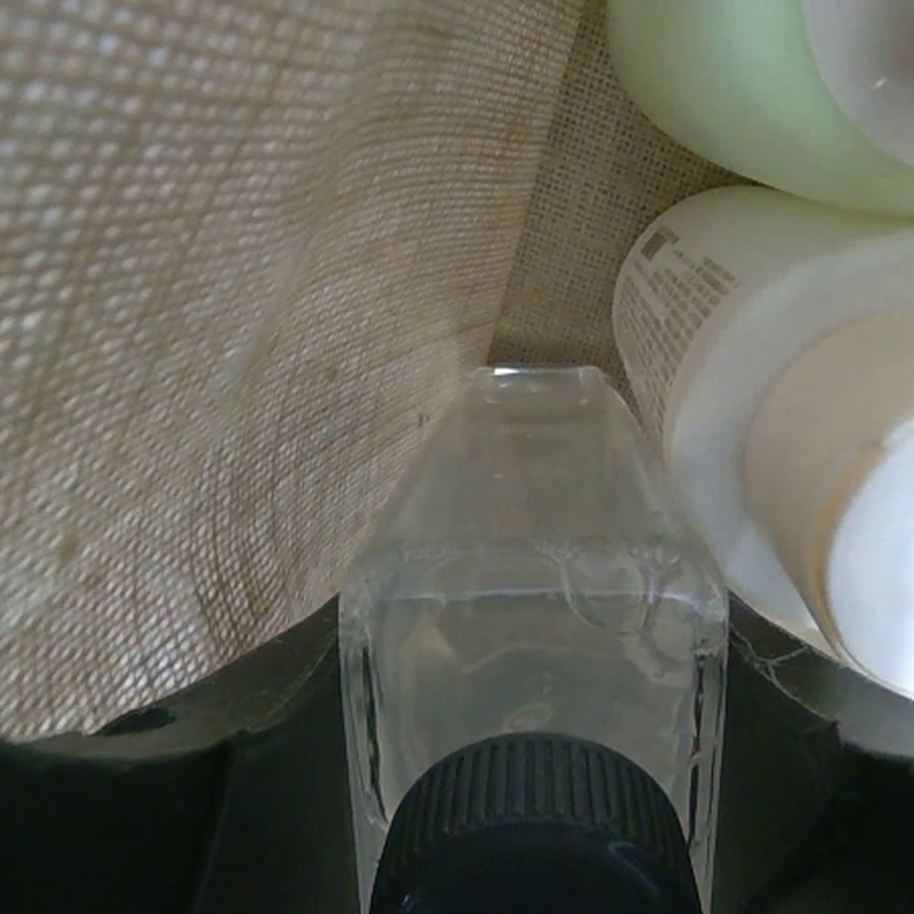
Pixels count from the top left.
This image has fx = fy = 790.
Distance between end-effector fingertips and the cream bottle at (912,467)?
7.6 centimeters
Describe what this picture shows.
A clear bottle with a dark ridged cap is at the bottom centre, between dark gripper parts, with a whitish bottle and a pale green container to its right and coarse woven beige fabric on the left.
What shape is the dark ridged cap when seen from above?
Round
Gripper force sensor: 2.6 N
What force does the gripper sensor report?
2.6 N
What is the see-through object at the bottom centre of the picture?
A clear bottle
